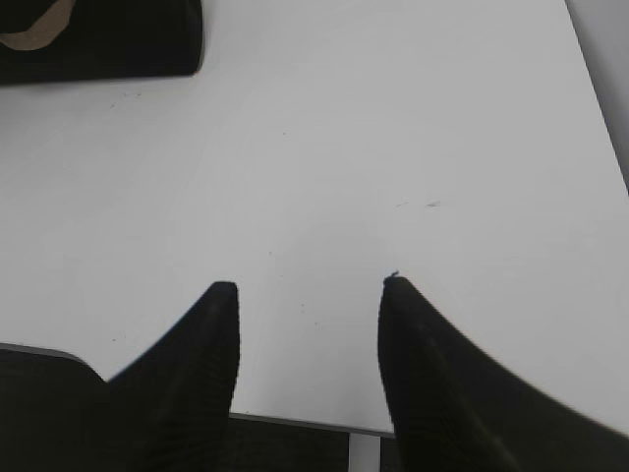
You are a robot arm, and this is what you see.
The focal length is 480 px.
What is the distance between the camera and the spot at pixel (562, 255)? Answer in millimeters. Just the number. 360
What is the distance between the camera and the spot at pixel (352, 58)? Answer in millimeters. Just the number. 470
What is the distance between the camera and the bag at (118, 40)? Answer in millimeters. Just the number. 421
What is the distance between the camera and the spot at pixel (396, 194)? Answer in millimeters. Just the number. 384
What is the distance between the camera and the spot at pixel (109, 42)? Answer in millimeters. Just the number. 422
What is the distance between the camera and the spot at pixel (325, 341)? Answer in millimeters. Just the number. 315
